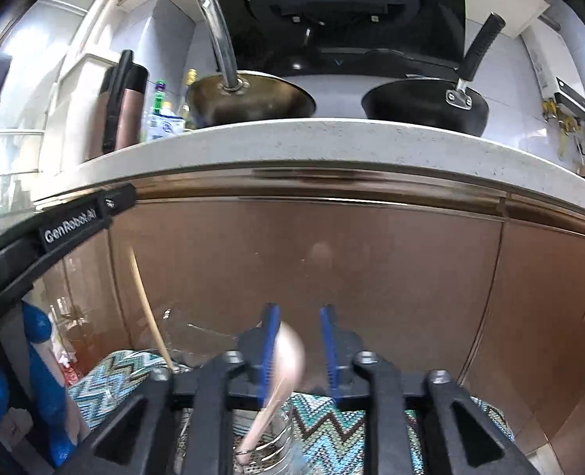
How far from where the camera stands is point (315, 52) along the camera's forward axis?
2.118ft

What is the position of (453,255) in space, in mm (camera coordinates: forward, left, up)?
(219, -173, -18)

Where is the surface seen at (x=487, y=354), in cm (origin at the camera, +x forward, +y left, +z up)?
(22.4, -27.0, -15.9)

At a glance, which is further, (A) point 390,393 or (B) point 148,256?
(B) point 148,256

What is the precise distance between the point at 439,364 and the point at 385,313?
0.118 metres

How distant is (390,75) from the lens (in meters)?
0.653

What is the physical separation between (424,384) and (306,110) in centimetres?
55.2

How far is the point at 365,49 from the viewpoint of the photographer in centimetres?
59.9

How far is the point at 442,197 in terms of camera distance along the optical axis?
211 millimetres

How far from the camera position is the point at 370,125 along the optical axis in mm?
209

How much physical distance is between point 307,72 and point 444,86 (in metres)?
0.555

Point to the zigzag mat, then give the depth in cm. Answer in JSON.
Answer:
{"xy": [341, 430], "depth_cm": 21.2}

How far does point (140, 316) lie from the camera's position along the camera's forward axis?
339 mm

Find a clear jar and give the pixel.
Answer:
(270,461)

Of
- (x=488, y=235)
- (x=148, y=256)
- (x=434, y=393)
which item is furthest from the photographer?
(x=148, y=256)

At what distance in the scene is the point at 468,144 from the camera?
18.7cm

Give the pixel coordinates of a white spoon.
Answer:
(284,370)

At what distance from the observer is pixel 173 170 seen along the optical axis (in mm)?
269

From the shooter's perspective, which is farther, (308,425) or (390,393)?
(308,425)

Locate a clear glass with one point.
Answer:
(200, 342)

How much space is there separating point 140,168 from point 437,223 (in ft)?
1.227
